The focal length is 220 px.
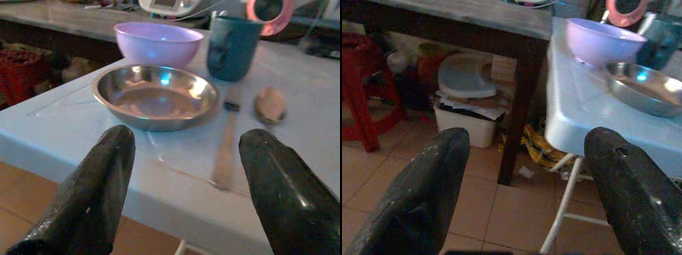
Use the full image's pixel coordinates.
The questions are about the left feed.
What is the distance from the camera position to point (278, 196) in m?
0.068

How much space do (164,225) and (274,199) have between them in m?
0.098

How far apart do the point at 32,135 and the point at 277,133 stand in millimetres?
243

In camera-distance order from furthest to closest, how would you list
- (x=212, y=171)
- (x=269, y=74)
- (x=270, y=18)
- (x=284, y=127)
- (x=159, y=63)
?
(x=270, y=18)
(x=269, y=74)
(x=159, y=63)
(x=284, y=127)
(x=212, y=171)

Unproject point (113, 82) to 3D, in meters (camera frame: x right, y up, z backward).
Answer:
(-0.067, 0.050, -0.260)

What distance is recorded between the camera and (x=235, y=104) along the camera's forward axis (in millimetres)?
271

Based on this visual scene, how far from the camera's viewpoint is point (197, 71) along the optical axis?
375 mm

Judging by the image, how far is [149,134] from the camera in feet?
0.677

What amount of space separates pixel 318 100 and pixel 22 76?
106.4cm

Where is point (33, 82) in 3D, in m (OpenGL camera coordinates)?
(-0.617, 0.189, -0.979)

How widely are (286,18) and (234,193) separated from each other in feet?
2.224

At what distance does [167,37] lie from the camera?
394 millimetres

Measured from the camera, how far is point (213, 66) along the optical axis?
33.2 centimetres

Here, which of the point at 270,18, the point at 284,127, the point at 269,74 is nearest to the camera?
the point at 284,127

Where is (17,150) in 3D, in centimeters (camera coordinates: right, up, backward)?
(-13.1, -2.3, -18.6)

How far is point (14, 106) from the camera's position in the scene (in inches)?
9.04

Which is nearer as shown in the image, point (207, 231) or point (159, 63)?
point (207, 231)

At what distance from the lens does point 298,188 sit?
0.061 meters

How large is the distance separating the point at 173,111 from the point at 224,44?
0.448 ft

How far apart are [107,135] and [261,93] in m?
0.243

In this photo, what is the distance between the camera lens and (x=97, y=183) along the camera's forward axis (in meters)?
0.060

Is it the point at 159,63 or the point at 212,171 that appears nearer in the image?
the point at 212,171

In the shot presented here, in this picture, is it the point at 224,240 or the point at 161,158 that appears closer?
the point at 224,240
